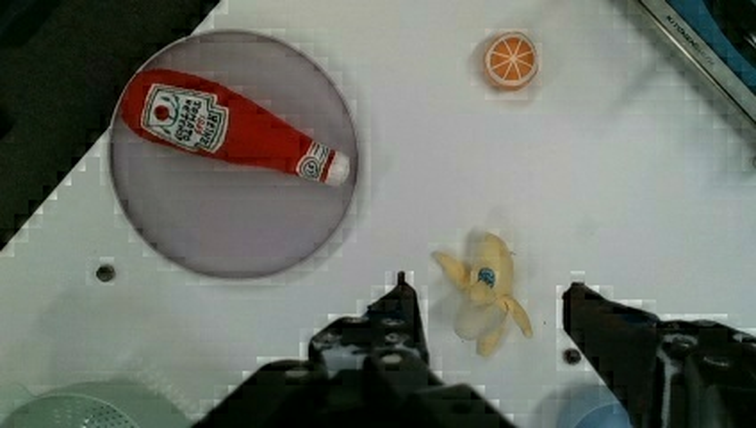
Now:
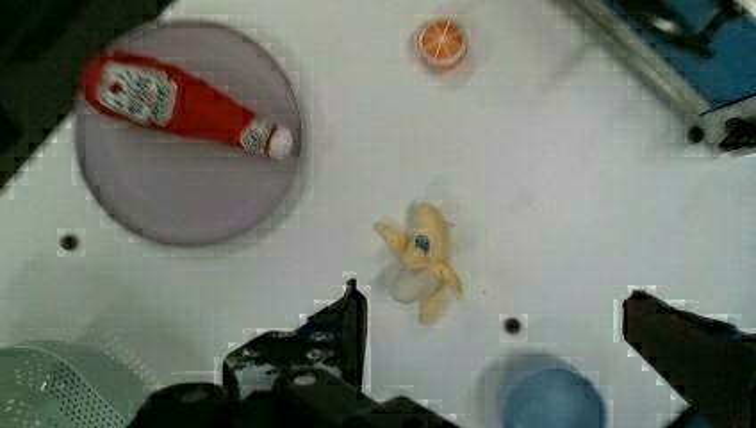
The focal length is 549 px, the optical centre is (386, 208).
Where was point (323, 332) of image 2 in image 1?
on the gripper
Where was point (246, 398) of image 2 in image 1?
on the gripper
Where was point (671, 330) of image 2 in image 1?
on the gripper
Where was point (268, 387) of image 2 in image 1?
on the gripper
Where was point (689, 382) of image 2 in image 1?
on the gripper
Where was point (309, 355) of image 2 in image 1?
on the gripper
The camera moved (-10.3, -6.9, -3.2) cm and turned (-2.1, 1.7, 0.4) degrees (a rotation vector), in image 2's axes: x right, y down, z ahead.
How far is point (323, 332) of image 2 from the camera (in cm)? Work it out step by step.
In image 1: it moves with the camera, so can't triangulate
Depth ≈ 12.5 cm
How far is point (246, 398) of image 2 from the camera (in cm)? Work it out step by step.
In image 1: it moves with the camera, so can't triangulate
Depth ≈ 10.4 cm
